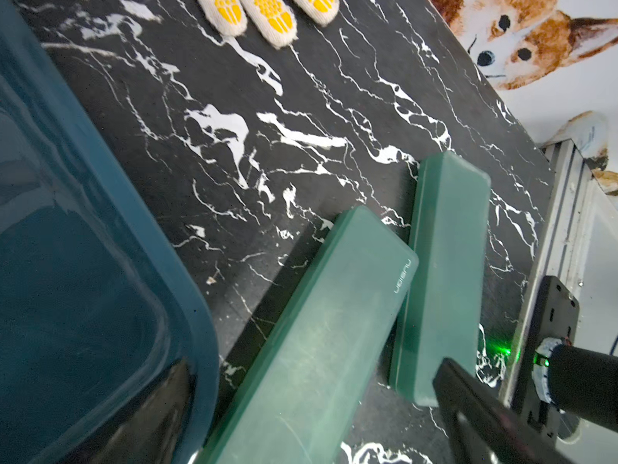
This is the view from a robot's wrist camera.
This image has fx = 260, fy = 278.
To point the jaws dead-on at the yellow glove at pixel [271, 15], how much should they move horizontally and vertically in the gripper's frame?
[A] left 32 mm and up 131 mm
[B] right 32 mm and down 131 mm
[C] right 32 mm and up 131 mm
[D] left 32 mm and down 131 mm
A
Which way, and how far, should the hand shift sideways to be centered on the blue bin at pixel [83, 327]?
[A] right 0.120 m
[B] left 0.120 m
B
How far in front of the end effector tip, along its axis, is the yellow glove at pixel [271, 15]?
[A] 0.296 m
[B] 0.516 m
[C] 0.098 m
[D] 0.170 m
D
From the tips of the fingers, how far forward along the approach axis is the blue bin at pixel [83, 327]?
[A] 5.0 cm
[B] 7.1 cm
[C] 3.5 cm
C
